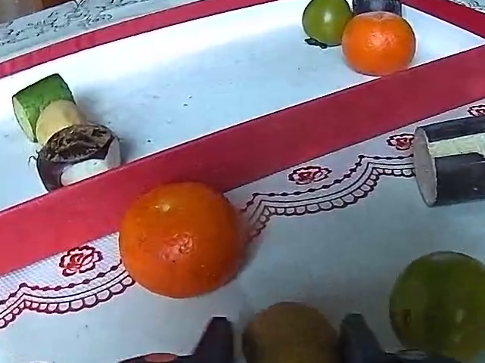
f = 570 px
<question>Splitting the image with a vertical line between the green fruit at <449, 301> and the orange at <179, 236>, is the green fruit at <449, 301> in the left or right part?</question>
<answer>right</answer>
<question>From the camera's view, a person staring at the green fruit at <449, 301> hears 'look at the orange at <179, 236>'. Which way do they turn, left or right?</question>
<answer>left</answer>
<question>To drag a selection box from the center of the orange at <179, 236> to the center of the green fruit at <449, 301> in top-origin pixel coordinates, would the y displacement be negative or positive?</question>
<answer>positive</answer>
